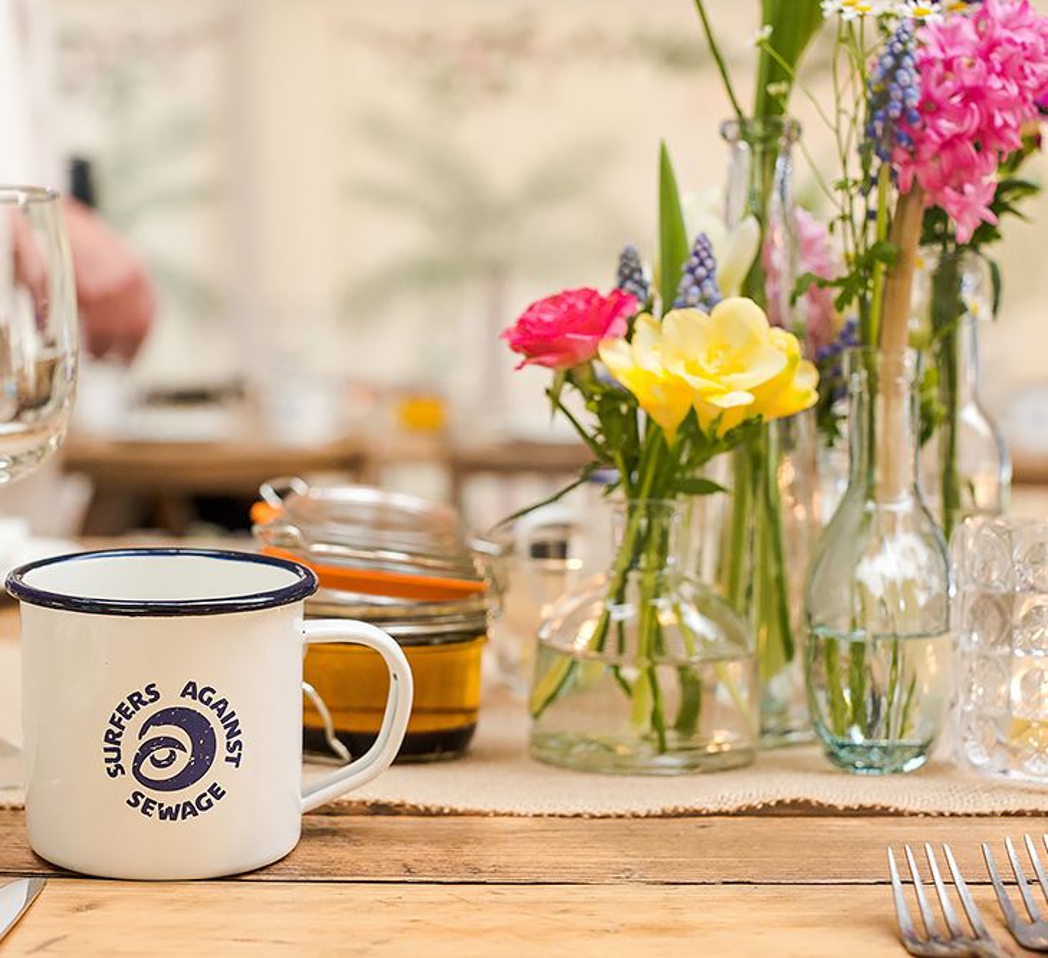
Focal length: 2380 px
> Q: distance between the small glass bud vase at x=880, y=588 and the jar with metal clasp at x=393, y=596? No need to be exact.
16 centimeters
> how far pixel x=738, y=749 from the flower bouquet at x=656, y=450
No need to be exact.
11 centimeters
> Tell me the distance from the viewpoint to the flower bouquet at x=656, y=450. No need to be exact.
80 centimeters
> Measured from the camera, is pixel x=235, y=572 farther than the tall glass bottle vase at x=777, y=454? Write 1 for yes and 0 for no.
0
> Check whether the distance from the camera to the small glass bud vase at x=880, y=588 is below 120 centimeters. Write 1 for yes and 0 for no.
1
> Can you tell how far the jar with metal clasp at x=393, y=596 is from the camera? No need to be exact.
80 centimeters
